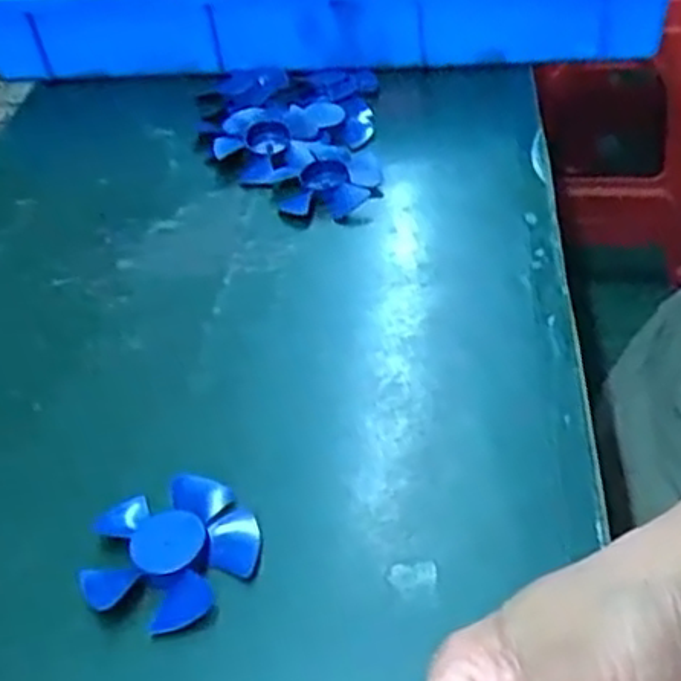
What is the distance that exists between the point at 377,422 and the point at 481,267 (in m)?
0.130

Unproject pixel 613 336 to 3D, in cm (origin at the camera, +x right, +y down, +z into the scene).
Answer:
(44.8, -0.6, 146.2)

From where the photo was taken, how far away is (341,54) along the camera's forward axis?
0.712 metres

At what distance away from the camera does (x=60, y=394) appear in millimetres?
487

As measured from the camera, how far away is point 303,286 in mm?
530

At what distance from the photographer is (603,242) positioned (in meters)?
1.476

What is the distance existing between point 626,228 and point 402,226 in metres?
1.013

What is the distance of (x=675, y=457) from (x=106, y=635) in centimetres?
67.1

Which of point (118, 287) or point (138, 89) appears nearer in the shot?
point (118, 287)

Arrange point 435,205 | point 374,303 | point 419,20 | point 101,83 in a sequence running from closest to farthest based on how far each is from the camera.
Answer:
point 374,303 < point 435,205 < point 419,20 < point 101,83

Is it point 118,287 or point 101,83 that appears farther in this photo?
point 101,83

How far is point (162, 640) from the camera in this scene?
0.371 m

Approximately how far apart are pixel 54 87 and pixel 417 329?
0.429 meters

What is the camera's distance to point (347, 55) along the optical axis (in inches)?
28.04

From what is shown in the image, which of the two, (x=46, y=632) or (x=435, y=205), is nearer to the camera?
(x=46, y=632)

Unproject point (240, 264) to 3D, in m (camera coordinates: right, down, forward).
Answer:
(-0.060, -0.046, 0.557)

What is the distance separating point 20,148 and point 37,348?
235 mm

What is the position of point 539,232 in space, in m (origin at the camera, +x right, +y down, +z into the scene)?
(0.121, -0.066, 0.542)

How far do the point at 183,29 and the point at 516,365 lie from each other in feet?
1.323

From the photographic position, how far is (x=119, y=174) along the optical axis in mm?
642

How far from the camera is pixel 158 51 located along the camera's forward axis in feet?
2.359

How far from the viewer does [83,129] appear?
0.706 metres

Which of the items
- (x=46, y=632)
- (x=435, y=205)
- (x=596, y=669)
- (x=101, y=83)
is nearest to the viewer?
(x=596, y=669)
